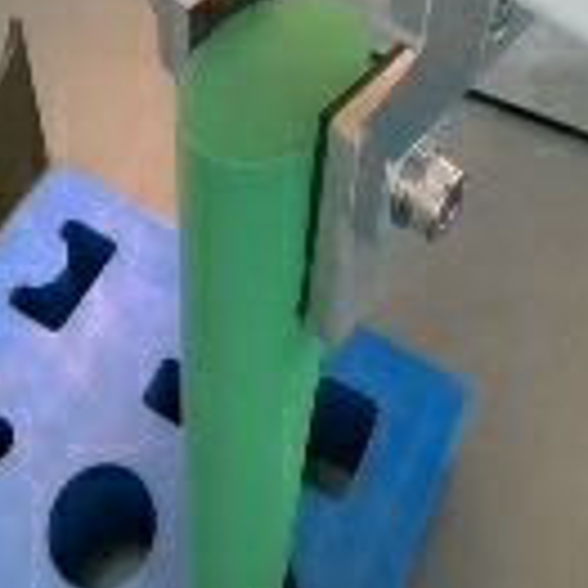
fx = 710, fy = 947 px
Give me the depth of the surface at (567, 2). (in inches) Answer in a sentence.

Looking through the camera, the surface at (567, 2) is about 2.9 inches away.

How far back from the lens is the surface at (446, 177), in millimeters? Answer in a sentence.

The depth of the surface at (446, 177) is 114 millimeters.

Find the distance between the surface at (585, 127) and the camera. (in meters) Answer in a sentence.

The surface at (585, 127) has a depth from the camera of 0.489 meters.

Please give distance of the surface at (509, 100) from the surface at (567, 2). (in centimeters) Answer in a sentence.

The real-world distance between the surface at (509, 100) and the surface at (567, 2) is approximately 44.9 centimeters.

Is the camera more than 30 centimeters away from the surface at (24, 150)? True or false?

true

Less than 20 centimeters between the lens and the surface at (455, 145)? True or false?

false

